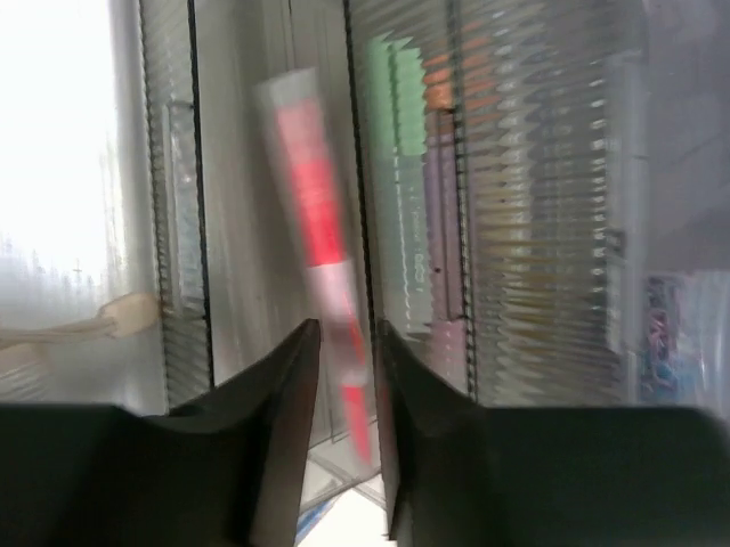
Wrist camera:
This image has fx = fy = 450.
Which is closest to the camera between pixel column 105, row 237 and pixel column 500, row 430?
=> Pixel column 500, row 430.
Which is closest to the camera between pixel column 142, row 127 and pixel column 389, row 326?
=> Pixel column 389, row 326.
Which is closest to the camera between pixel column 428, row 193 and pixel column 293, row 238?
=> Pixel column 428, row 193.
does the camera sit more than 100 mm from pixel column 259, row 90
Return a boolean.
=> True
